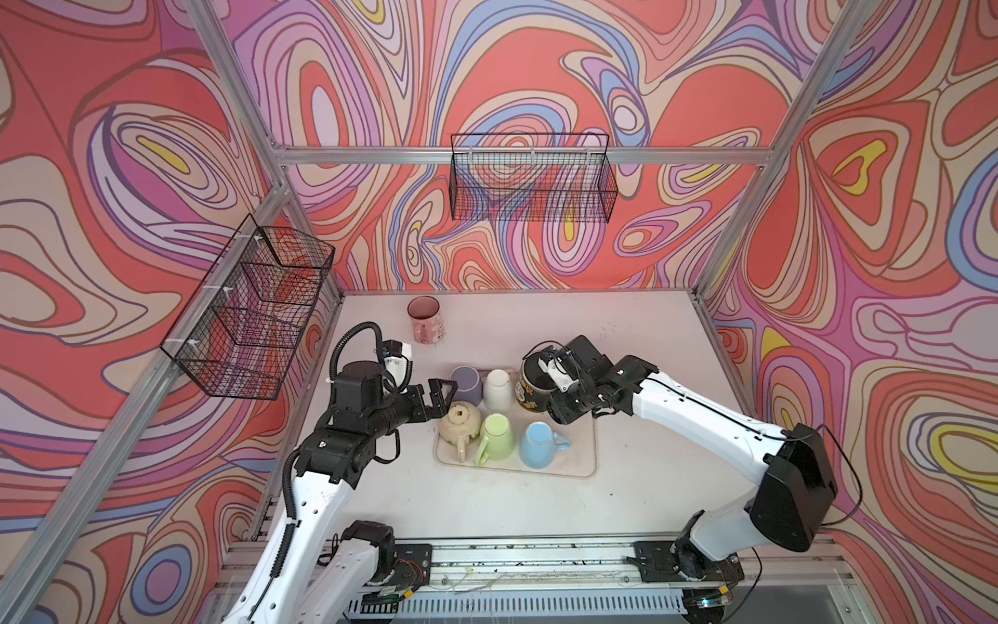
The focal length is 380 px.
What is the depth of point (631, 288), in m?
1.27
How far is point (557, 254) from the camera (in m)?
1.17
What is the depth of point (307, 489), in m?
0.47
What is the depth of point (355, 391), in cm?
52.9
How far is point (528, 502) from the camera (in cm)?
84.2
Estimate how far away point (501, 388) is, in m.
0.89
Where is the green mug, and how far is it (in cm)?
(497, 441), 82.5 cm
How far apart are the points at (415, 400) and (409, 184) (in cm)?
61.3
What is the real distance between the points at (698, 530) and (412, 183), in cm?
97.4
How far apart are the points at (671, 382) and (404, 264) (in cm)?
88.8
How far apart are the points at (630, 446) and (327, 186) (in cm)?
100.1
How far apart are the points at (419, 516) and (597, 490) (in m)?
0.40
